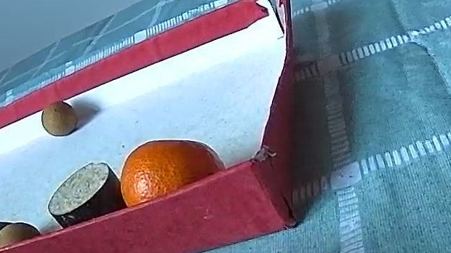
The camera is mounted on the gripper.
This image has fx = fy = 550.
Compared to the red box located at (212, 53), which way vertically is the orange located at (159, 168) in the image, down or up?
Down.

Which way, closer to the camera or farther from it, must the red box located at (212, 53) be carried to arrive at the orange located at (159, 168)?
Closer.

